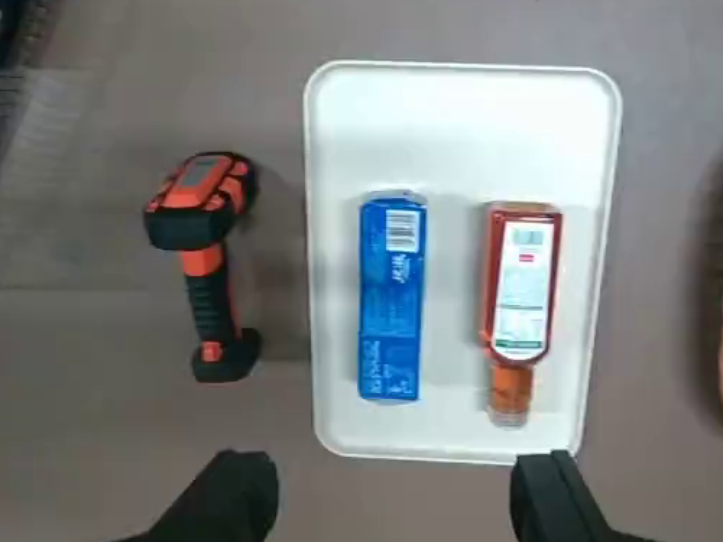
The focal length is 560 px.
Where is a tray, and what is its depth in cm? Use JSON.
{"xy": [461, 104], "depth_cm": 47.4}
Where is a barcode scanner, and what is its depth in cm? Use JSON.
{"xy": [206, 268], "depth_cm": 45.3}
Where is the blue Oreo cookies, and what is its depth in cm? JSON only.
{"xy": [391, 298], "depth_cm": 46.9}
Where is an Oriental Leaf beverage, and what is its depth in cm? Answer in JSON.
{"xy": [518, 298], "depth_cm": 45.9}
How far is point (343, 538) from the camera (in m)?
0.615
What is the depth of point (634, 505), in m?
0.582
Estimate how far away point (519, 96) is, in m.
0.469
